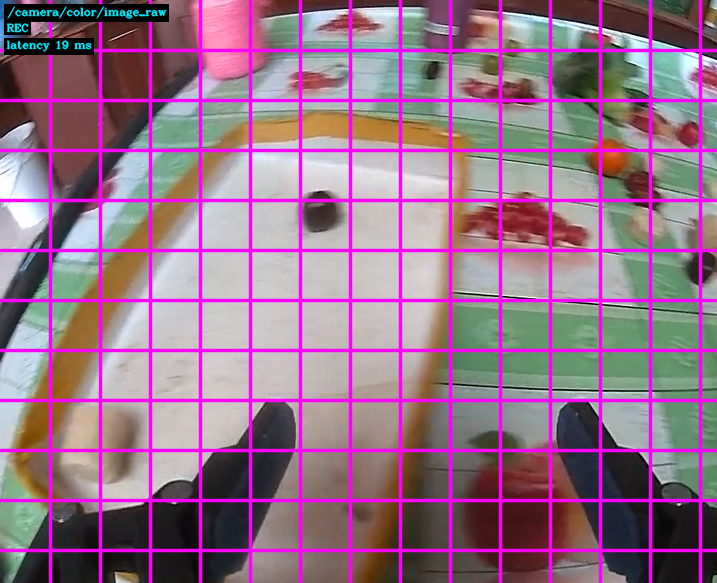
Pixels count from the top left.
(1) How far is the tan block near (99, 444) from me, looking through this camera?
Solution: Approximately 6.7 in.
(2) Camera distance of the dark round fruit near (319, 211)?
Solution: Approximately 10.6 in.
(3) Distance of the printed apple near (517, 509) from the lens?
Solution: Approximately 6.7 in.
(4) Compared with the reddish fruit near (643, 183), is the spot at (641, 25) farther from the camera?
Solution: Yes.
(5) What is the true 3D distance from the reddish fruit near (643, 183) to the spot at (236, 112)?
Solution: Approximately 15.1 in.
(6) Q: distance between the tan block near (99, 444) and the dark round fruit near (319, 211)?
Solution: Approximately 7.4 in.
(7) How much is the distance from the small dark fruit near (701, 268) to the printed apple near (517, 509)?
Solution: Approximately 8.5 in.
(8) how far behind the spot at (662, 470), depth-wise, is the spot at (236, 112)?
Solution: Approximately 8.9 in.
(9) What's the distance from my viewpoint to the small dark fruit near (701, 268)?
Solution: Approximately 9.1 in.
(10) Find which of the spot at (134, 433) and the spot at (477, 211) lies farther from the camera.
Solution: The spot at (477, 211).
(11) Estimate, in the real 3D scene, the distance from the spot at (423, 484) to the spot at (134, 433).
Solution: Approximately 6.0 in.
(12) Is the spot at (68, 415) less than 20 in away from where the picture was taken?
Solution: Yes.
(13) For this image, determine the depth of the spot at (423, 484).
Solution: Approximately 7.1 in.
